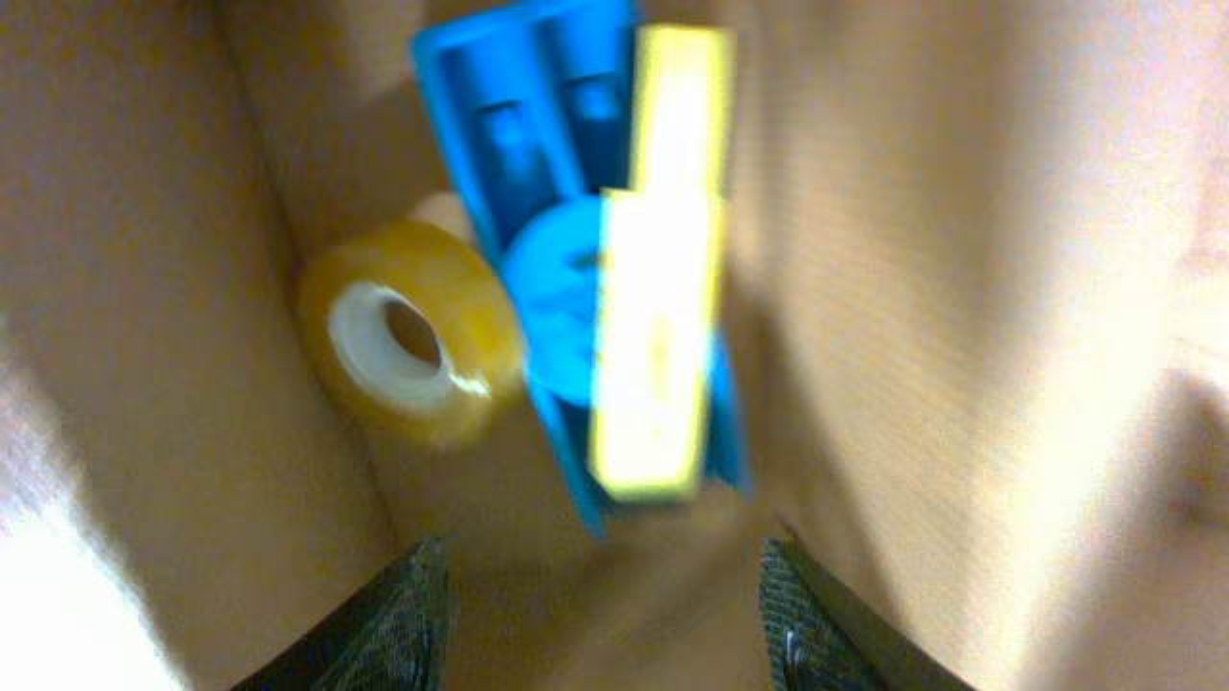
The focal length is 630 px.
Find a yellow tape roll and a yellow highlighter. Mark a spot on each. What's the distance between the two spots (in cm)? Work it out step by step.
Yellow tape roll: at (408, 317), depth ≈ 16.6 cm
Yellow highlighter: at (663, 219), depth ≈ 14.4 cm
Gap in the image plane ≈ 6.9 cm
Depth gap = 16.6 − 14.4 = 2.2 cm
Distance = √(gap in the image plane² + depth gap²) = √(6.9² + 2.2²) = 7.2 cm
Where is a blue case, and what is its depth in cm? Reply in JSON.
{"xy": [527, 64], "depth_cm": 14.9}
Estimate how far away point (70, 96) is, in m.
0.11
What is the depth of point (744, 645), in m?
0.18
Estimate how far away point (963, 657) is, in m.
0.13
